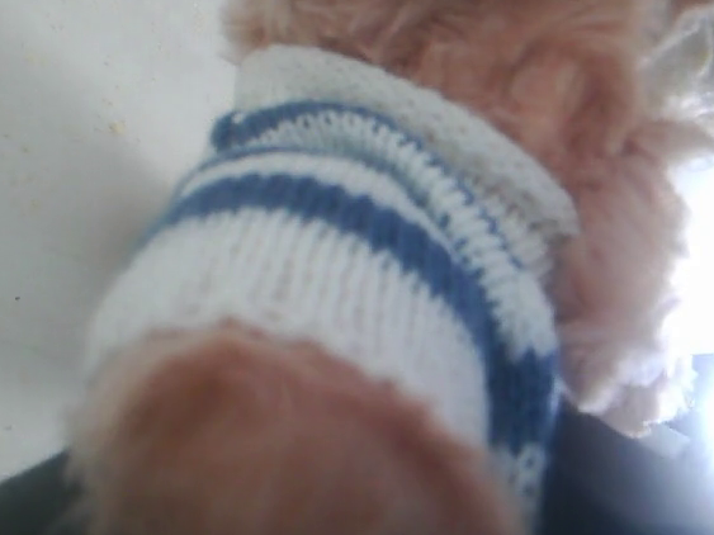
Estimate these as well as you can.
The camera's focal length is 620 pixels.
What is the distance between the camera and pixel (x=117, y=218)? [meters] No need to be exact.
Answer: 0.30 meters
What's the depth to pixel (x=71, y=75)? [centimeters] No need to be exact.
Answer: 29 centimeters
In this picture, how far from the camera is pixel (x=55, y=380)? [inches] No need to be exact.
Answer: 10 inches
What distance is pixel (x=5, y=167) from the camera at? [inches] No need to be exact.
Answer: 10 inches
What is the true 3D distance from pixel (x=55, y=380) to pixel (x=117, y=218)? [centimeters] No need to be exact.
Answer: 8 centimeters
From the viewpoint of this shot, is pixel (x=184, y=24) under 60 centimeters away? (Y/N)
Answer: Y
